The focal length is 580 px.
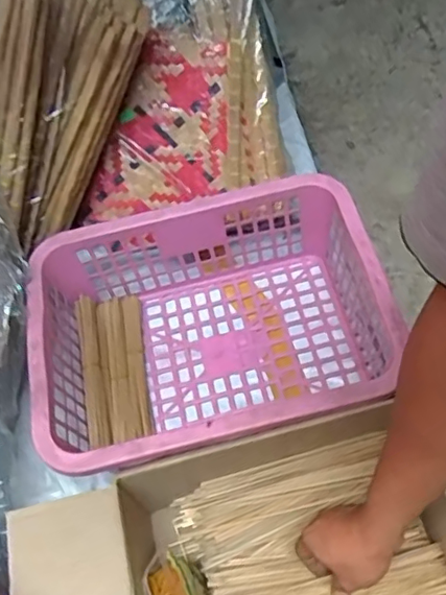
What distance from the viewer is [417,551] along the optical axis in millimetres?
573

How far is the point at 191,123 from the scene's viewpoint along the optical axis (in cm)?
81.2

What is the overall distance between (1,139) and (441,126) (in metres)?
1.159

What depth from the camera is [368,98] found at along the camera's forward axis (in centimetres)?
155.4

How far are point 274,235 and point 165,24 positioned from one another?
0.307 meters

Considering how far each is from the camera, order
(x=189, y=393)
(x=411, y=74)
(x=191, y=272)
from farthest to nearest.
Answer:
(x=411, y=74) > (x=191, y=272) > (x=189, y=393)

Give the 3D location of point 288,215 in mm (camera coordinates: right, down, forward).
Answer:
(90, -111, 793)

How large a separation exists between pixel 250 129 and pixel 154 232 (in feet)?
0.661

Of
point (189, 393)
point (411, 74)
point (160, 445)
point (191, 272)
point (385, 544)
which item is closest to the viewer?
point (385, 544)

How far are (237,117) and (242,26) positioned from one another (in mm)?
112

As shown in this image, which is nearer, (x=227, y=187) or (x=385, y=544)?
(x=385, y=544)

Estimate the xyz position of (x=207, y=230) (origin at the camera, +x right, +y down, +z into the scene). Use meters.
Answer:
(-0.020, -0.088, 0.778)

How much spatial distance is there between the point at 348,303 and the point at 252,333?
136 mm

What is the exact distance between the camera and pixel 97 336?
0.773 meters

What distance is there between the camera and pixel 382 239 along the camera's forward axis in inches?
50.32

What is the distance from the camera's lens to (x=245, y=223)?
795 millimetres

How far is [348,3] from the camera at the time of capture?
1.782 metres

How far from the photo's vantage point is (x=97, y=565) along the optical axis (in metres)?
0.523

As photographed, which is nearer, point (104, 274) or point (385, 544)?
point (385, 544)

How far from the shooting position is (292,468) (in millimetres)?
633

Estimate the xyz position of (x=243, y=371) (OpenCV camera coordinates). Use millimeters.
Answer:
(28, 98, 762)

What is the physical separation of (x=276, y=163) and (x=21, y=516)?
557 millimetres

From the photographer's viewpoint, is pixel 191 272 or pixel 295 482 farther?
pixel 191 272
